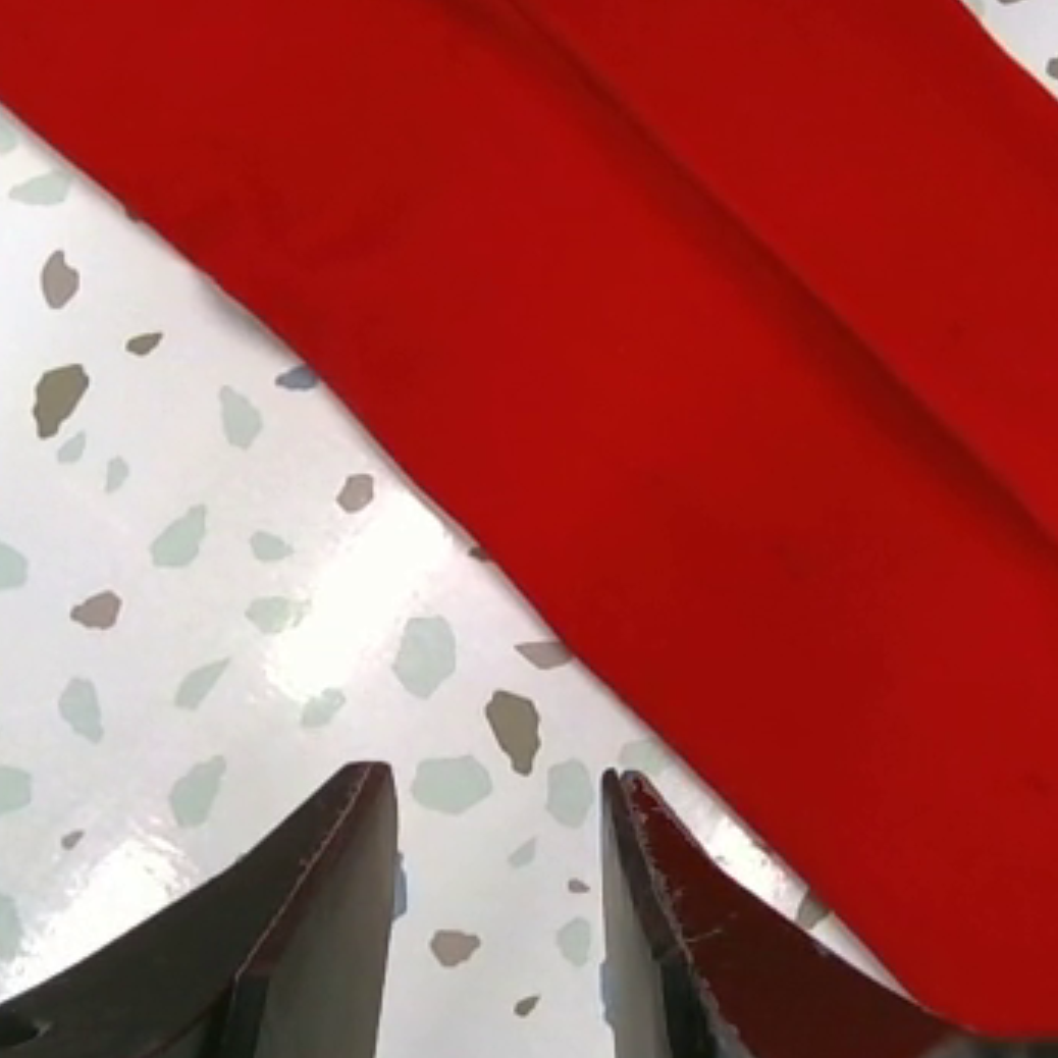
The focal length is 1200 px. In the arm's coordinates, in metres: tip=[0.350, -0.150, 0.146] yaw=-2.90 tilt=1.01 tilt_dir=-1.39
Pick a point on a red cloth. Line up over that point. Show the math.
Red cloth: at (992, 545)
Where the gripper would land: (456, 794)
Gap right in the picture ≈ 0.137 m
Gap up in the picture ≈ 0.064 m
Picture right, in the arm's axes = (cos(yaw), sin(yaw)) = (cos(-2.90), sin(-2.90)) = (-0.971, -0.239)
Picture up, in the arm's axes = (-sin(yaw), cos(yaw)) = (0.239, -0.971)
Move = gap right × picture right + gap up × picture up = 0.137 × (-0.971, -0.239) + 0.064 × (0.239, -0.971) = (-0.118, -0.095) m
New position = tip + move = (0.350, -0.150) + (-0.118, -0.095) = (0.232, -0.245) m
Length of the move = √((-0.118)² + (-0.095)²) = 0.151 m
Lined up to begin with (within 0.02 m)? 0.151 ≥ 0.02, so no
